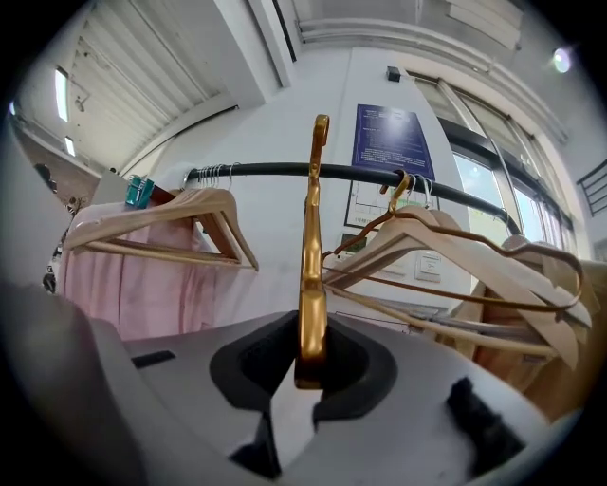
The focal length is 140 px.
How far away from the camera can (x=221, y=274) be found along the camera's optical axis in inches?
19.41

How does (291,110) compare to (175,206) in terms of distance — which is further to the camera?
(291,110)

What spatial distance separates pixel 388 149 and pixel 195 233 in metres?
0.713

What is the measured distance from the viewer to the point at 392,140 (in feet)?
1.419

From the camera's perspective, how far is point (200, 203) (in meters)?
0.207

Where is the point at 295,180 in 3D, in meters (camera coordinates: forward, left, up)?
(0.515, 0.036, 0.232)

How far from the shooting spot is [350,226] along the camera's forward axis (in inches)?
15.51

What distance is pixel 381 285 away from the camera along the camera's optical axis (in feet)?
1.131

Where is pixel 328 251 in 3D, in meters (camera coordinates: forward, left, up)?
(0.371, -0.062, -0.023)

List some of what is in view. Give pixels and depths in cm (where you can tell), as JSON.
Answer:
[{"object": "gold hanger", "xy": [312, 247]}, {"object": "rail", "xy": [256, 173], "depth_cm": 26.4}]

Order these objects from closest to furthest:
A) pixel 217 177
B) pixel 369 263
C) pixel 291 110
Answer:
pixel 369 263, pixel 217 177, pixel 291 110

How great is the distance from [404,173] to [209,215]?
0.404m

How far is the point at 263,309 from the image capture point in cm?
43.1

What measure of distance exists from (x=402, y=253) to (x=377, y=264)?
5.0 centimetres

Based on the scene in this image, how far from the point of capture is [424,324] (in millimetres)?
121

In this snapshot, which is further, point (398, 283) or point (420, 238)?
point (398, 283)

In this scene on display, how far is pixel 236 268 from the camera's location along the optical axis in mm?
486

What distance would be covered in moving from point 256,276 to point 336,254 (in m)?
0.278
